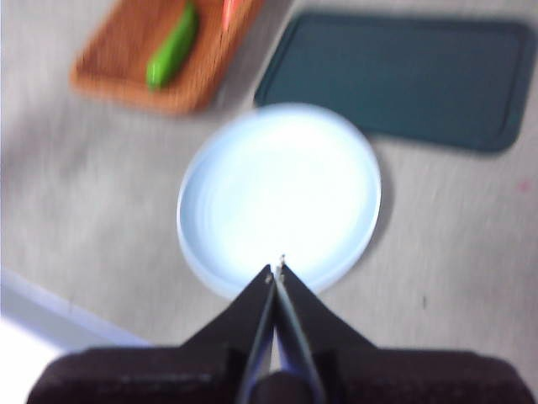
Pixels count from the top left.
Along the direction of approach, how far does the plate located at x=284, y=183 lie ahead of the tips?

26.5 cm along the approach axis.

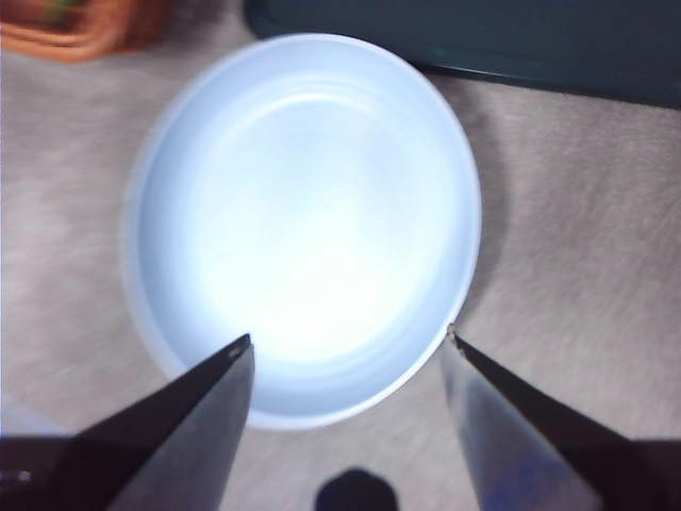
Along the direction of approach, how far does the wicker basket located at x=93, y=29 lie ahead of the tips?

17.6 cm along the approach axis.

